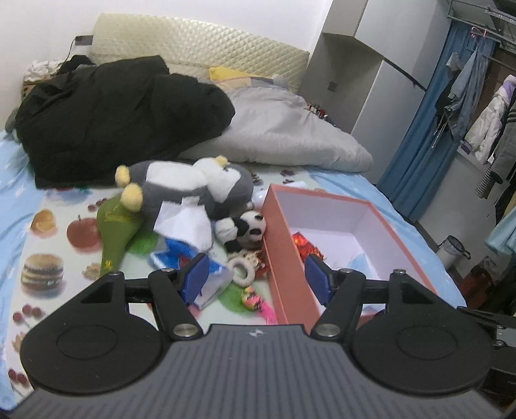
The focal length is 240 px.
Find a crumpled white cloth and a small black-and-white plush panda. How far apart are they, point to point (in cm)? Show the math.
Crumpled white cloth: at (187, 225), depth ≈ 42.7 cm
Small black-and-white plush panda: at (246, 228), depth ≈ 50.2 cm
Gap across the image ≈ 10.6 cm
Depth gap = 50.2 - 42.7 = 7.5 cm
Straight-line distance = √(gap across the image² + depth gap²) = √(10.6² + 7.5²) = 13.0 cm
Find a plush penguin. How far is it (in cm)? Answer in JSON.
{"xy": [193, 187], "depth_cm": 49.5}
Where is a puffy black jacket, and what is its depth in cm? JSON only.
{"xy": [113, 116], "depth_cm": 52.1}
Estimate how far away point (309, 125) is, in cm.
128.8
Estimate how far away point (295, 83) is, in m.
1.955
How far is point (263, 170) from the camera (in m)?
0.853
